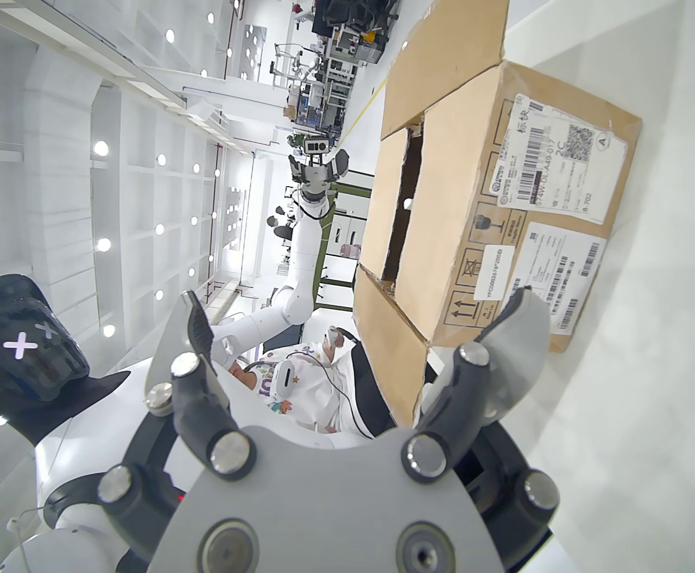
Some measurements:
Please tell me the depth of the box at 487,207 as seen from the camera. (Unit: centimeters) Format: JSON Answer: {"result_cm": 20.0}
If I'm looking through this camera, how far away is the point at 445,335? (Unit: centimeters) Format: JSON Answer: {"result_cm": 23.8}
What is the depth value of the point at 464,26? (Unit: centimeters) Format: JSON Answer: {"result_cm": 21.2}
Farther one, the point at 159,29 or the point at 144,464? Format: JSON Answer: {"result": "point at 159,29"}
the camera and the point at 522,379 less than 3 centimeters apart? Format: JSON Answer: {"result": false}
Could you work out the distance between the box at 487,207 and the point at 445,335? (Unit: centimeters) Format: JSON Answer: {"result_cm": 11.9}
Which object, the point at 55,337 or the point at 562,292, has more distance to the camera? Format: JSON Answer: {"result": "point at 55,337"}
